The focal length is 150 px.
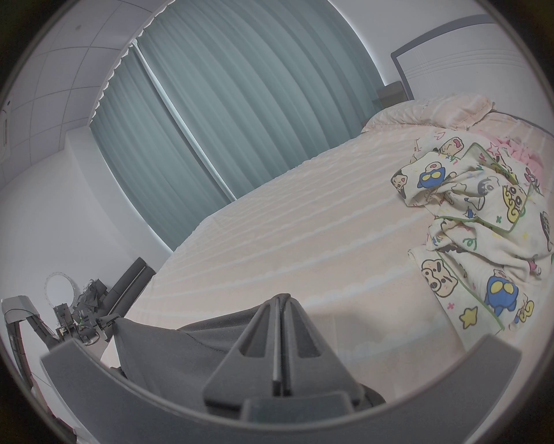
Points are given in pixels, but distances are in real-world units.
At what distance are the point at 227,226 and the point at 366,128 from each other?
108.1cm

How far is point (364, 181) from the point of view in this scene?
363 mm

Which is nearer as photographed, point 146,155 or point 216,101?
point 216,101

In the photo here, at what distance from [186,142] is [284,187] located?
1267 millimetres

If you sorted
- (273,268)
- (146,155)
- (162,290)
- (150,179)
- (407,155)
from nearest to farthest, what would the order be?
1. (273,268)
2. (407,155)
3. (162,290)
4. (146,155)
5. (150,179)

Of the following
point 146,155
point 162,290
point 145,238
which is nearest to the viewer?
point 162,290

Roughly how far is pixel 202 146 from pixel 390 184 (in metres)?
1.549

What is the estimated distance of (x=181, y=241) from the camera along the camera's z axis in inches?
79.87

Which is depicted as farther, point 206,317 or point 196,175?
point 196,175

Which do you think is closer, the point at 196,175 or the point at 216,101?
the point at 216,101

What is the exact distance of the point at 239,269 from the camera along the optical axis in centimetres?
35.2

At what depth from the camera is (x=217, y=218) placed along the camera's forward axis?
3.310 feet

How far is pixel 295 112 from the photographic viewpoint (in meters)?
1.074

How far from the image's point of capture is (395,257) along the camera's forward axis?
6.61 inches

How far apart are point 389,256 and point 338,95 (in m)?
1.406

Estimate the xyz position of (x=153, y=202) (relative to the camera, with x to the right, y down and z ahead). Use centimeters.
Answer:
(-166.9, -26.9, 166.7)

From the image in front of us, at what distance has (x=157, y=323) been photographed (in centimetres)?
32.7

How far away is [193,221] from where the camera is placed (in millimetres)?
1793

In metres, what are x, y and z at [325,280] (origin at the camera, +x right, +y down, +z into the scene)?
(0.072, 0.087, 0.208)

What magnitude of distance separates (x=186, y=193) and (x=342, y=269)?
1.850 m

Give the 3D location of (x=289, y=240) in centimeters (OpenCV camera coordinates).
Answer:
(2.9, 4.2, 34.4)

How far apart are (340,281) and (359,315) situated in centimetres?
5.7

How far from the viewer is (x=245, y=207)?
82.3 cm
